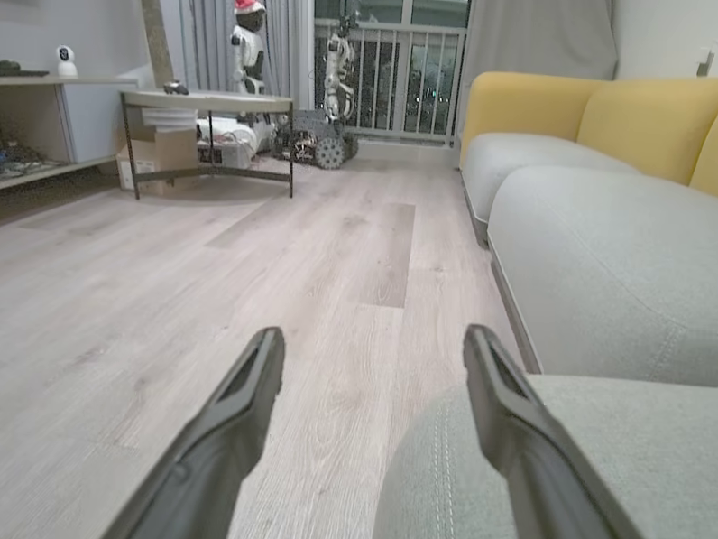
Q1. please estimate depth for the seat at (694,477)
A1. 260 mm

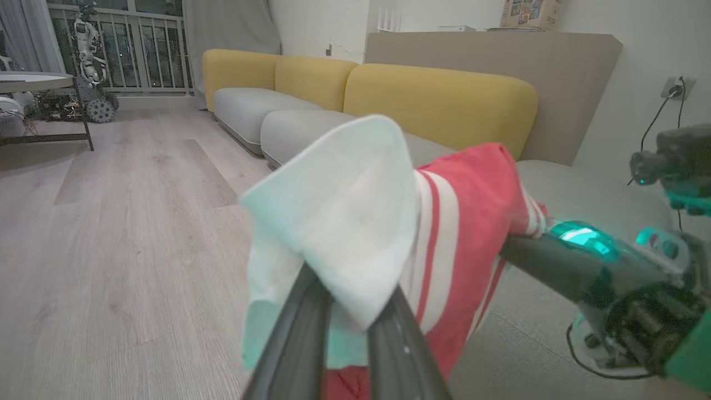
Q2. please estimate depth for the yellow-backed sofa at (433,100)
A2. 1352 mm

